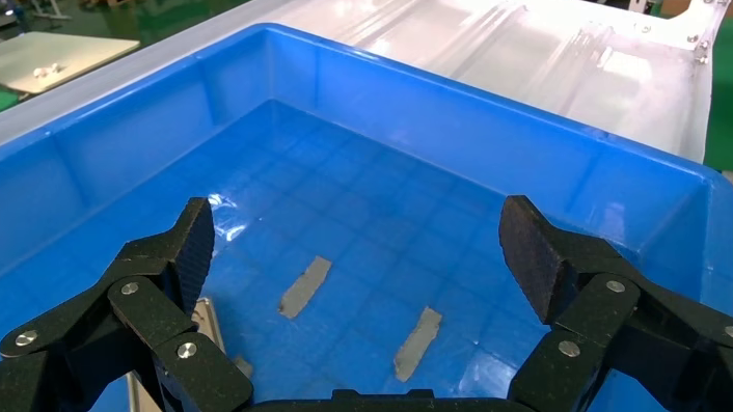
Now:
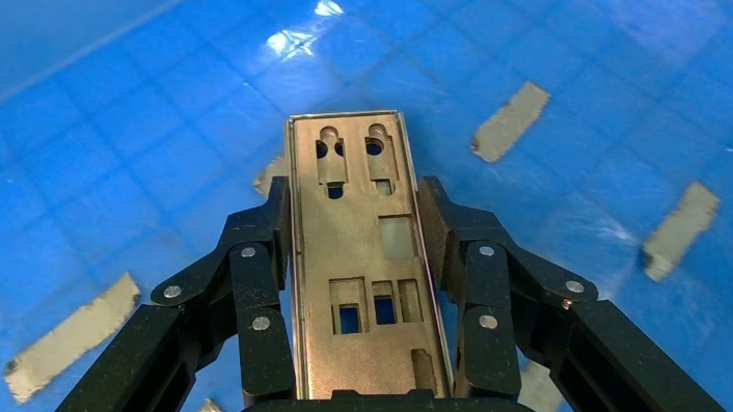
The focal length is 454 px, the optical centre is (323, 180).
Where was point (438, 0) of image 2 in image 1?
[256, 207]
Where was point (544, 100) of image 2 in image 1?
[328, 267]
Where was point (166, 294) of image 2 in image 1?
on the gripper
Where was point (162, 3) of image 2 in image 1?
[48, 238]
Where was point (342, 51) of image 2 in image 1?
hidden
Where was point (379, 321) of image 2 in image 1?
out of view
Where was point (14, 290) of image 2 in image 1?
out of view
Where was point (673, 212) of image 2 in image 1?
[414, 330]
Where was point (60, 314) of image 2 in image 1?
out of view
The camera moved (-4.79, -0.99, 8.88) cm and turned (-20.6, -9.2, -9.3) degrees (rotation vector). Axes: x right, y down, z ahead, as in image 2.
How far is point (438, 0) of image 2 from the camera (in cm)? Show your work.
Match in image 1: (256, 207)
Lens distortion: small
Without the rotation = (256, 207) rotated by (20.6, 9.2, 9.3) degrees = (339, 35)
Disparity in x = 339 - 438 = -99 px
Pixels from centre = 339 - 323 = 16 px
Depth = (focal length * move right - pixels from centre * move ahead) / disparity = (454 * (-4.79) - 16 * 8.88) / (-99) = (-2174.66 - 142.08) / (-99) = -2316.74 / (-99) = 23.4 cm
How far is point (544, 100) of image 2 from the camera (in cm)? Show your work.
Match in image 1: (328, 267)
Lens distortion: small
Without the rotation = (328, 267) rotated by (20.6, 9.2, 9.3) degrees = (401, 108)
Disparity in x = 401 - 544 = -143 px
Pixels from centre = 401 - 323 = 78 px
Depth = (focal length * move right - pixels from centre * move ahead) / disparity = (454 * (-4.79) - 78 * 8.88) / (-143) = (-2174.66 - 692.64) / (-143) = -2867.3 / (-143) = 20.1 cm
